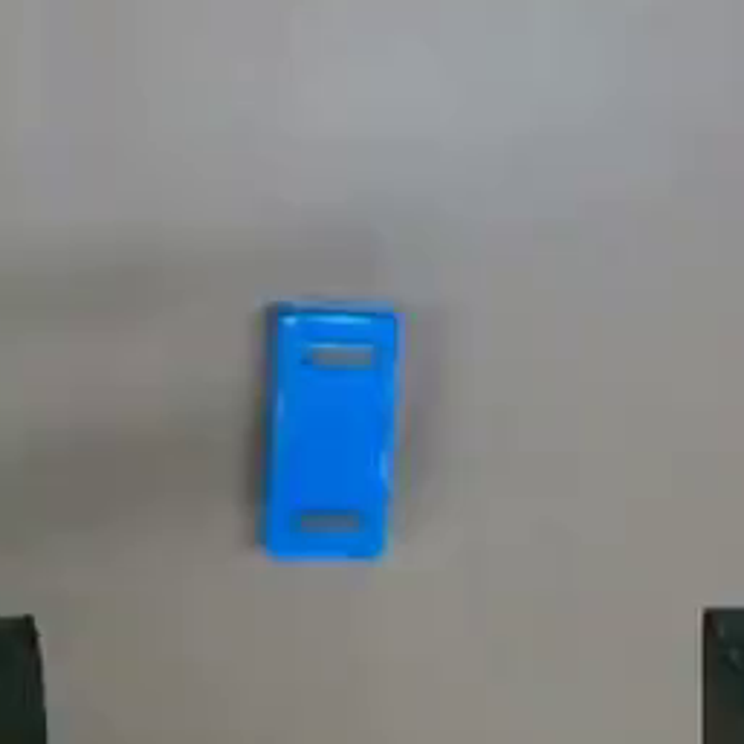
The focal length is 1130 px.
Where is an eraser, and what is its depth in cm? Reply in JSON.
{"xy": [331, 427], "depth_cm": 47.4}
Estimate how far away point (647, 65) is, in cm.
52.0
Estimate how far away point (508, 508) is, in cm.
52.4
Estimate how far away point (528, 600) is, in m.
0.53
